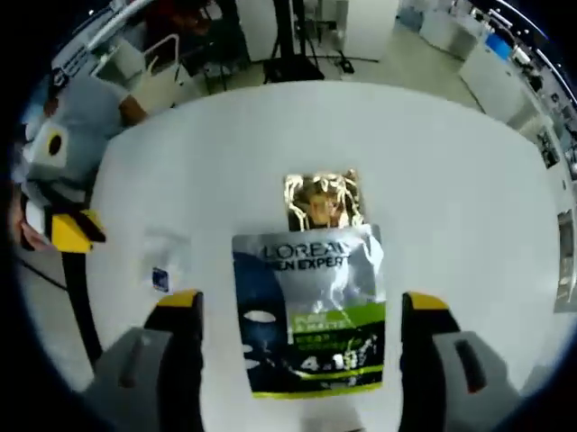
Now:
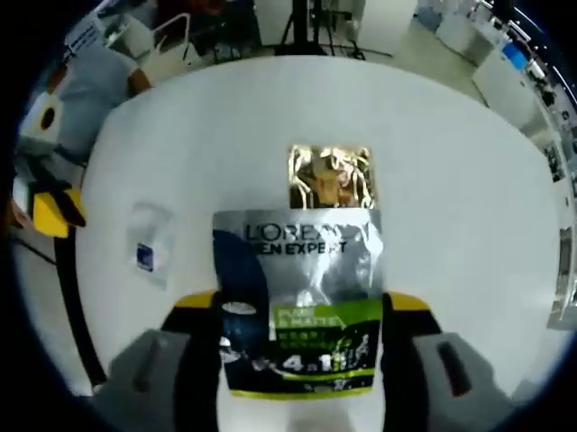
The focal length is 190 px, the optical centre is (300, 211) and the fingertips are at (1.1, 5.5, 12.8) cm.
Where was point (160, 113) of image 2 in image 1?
[161, 144]
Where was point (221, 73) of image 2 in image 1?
[215, 104]
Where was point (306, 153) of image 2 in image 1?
[298, 181]
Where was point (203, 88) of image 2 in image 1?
[199, 120]
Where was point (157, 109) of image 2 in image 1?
[157, 139]
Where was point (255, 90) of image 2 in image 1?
[249, 121]
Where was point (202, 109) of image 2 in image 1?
[202, 141]
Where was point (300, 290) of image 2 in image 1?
[313, 299]
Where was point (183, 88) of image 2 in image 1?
[180, 120]
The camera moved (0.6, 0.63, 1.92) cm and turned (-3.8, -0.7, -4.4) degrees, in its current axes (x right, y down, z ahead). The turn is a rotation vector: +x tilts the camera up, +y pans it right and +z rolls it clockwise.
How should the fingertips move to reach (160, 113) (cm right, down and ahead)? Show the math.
Same point in image 1: (161, 144)
Lens distortion: too large to triangulate
Depth by eye ≈ 15.2 cm
Right of the camera ≈ -16.1 cm
Down from the camera ≈ -11.3 cm
From the fingertips = (right, down, depth) - fingertips = (-16.1, -11.3, 15.2) - (1.1, 5.5, 12.8) = (-17.2, -16.8, 2.4) cm
Is that point where the fingertips would close? no
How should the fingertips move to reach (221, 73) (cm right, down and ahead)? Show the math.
Same point in image 1: (215, 104)
Lens distortion: too large to triangulate
Depth by eye ≈ 16.1 cm
Right of the camera ≈ -9.1 cm
Down from the camera ≈ -16.0 cm
From the fingertips = (right, down, depth) - fingertips = (-9.1, -16.0, 16.1) - (1.1, 5.5, 12.8) = (-10.2, -21.5, 3.3) cm
Is that point where the fingertips would close? no
